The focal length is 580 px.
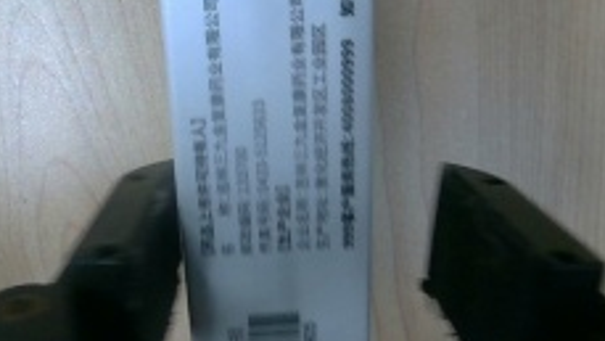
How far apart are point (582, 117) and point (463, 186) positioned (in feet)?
0.378

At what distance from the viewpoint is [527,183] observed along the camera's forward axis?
7.65 inches

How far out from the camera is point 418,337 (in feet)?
0.673

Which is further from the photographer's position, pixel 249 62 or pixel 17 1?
pixel 17 1

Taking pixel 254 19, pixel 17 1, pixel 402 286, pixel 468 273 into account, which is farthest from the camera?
pixel 402 286

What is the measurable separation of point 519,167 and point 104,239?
15.3 cm

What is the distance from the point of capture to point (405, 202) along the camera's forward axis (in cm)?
19.0

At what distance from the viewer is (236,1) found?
0.069 meters

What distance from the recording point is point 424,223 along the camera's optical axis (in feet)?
0.634

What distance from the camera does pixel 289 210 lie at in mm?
92

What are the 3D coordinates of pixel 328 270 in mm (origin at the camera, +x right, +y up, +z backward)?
(4, -14, -82)

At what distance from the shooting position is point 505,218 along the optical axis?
8.4 centimetres

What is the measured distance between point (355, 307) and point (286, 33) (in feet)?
0.137

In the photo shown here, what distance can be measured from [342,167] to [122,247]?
0.030 metres

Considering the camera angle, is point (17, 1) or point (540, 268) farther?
point (17, 1)

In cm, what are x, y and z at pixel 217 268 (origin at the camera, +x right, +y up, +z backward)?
(-1.1, -1.3, -7.6)

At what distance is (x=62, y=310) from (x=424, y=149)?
0.140 metres

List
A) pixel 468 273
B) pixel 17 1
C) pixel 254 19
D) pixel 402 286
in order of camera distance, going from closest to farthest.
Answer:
pixel 254 19
pixel 468 273
pixel 17 1
pixel 402 286

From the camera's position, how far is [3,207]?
17.0 cm

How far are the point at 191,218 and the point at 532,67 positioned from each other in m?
0.143

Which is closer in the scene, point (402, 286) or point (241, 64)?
point (241, 64)

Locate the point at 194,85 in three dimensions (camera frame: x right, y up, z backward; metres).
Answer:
(-0.014, 0.011, -0.071)

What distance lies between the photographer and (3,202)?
0.557 feet
